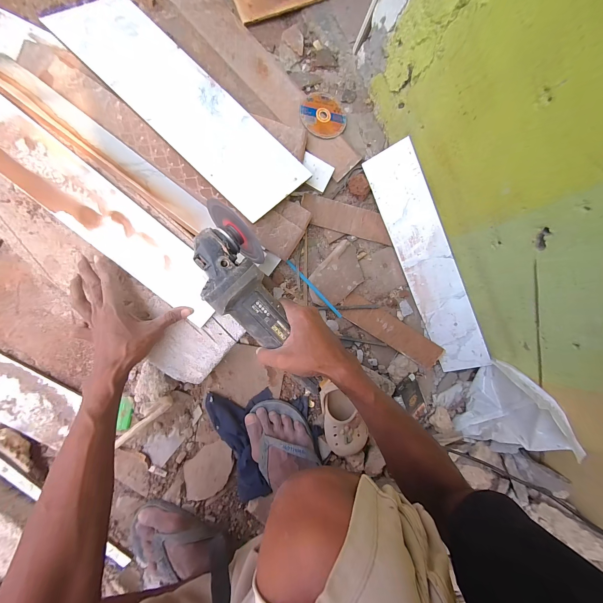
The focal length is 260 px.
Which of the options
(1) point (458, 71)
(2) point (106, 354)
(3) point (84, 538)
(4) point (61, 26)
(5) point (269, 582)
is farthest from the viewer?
(4) point (61, 26)

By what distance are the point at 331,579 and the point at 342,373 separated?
20.2cm

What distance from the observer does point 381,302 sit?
0.59m

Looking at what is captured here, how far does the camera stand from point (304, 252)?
1.845ft

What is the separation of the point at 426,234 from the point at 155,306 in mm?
526

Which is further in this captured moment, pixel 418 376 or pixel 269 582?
pixel 418 376

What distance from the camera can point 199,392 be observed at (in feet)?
1.74

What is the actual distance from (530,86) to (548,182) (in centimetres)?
11.4

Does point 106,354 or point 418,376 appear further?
point 418,376

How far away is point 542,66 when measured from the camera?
0.959ft

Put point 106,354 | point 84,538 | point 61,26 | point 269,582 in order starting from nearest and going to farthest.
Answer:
1. point 269,582
2. point 84,538
3. point 106,354
4. point 61,26

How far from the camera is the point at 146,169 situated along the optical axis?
1.452 feet

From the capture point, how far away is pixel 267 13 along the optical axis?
1.739 feet

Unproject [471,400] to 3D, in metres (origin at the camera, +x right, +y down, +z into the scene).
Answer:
(0.380, 0.222, 0.592)

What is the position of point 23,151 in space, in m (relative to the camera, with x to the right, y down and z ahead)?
(-0.410, -0.221, 0.390)

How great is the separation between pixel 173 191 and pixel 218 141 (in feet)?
0.40

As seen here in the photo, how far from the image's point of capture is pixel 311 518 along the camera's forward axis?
163 millimetres

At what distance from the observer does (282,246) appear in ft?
1.68

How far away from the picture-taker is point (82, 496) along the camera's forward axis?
26.6 centimetres

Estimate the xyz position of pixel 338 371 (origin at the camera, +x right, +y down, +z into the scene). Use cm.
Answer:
(4.5, 8.6, 32.3)

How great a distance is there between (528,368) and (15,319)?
95.0 cm

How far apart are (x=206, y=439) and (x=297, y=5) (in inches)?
35.05

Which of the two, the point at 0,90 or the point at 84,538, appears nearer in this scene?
the point at 84,538
